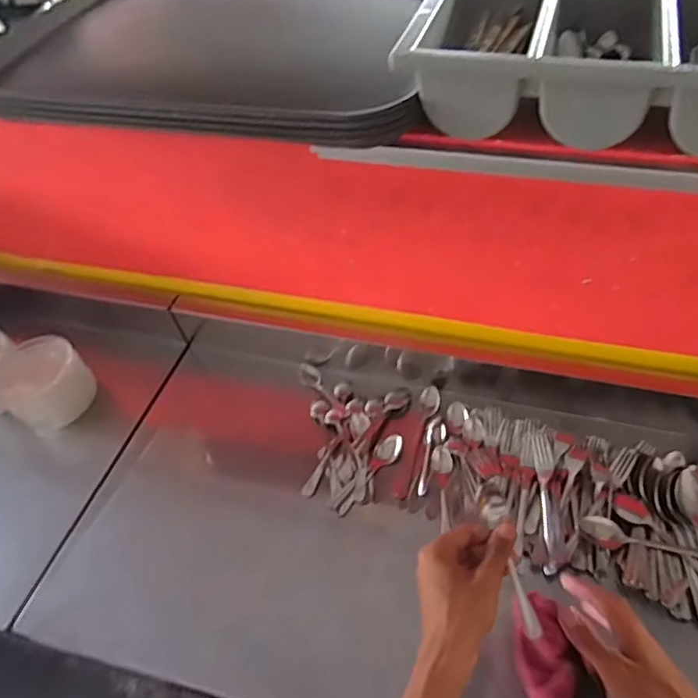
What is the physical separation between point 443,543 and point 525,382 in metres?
0.474

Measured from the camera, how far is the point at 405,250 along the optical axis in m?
0.783

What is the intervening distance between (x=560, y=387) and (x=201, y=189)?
61.7 centimetres

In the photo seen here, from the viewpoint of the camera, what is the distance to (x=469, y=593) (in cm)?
45.9

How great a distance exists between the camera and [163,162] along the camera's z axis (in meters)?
0.902

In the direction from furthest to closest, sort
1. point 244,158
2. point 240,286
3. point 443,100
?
point 240,286, point 244,158, point 443,100

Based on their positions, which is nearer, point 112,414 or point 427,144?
point 427,144

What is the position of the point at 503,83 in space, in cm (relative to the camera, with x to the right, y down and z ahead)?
(15.0, -25.1, 54.7)

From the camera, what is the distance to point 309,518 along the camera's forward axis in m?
0.821

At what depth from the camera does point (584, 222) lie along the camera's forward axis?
0.652 meters

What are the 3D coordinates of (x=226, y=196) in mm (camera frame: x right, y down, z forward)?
(-169, -219, 870)

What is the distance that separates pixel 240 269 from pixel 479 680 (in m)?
0.701

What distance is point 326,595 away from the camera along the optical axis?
772 mm

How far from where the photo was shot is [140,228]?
1.018 meters

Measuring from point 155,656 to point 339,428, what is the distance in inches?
14.48

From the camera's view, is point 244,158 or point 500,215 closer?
point 500,215

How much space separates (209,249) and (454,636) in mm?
714

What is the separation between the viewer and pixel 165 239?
1003mm

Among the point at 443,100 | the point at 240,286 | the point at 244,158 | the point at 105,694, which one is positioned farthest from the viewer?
the point at 105,694

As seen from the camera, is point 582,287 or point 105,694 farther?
point 105,694

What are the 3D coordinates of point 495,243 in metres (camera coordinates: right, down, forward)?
(0.185, -0.131, 0.715)

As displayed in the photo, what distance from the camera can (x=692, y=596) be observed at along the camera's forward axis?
0.659 metres

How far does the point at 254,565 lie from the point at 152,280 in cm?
52.3
